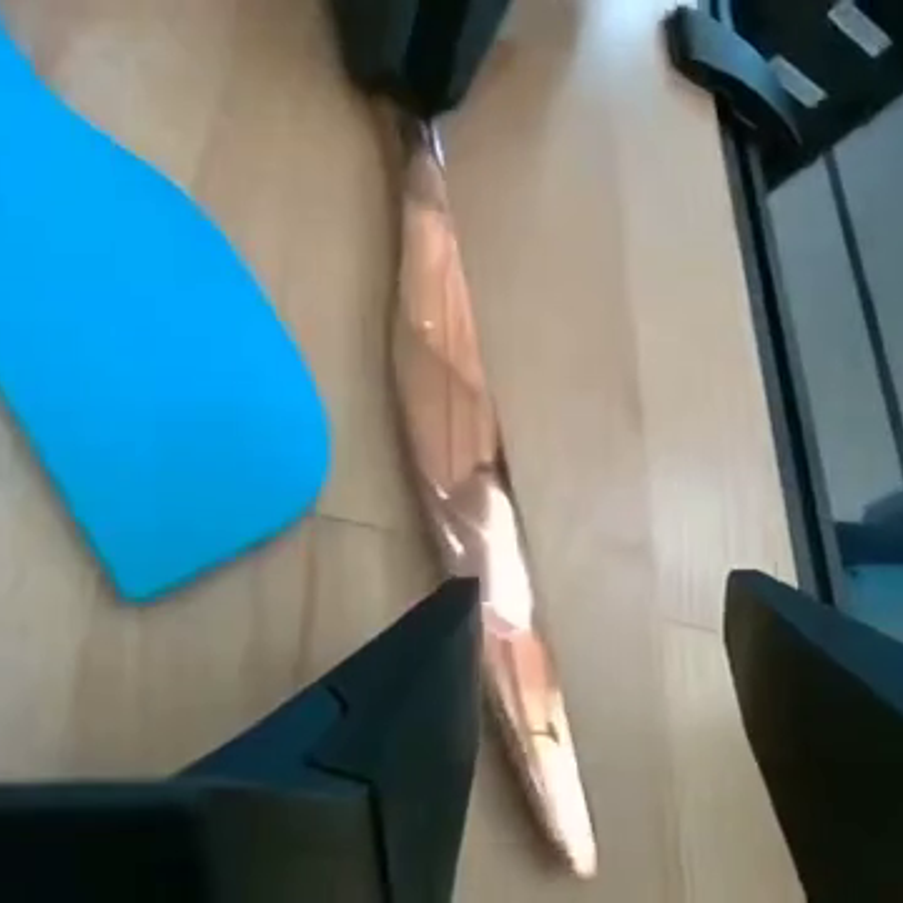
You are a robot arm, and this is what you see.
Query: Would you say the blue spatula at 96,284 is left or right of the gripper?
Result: left
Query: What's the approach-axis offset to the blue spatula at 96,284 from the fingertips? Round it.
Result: ~1cm
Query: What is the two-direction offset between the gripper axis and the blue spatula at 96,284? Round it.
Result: left 7cm, then up 4cm
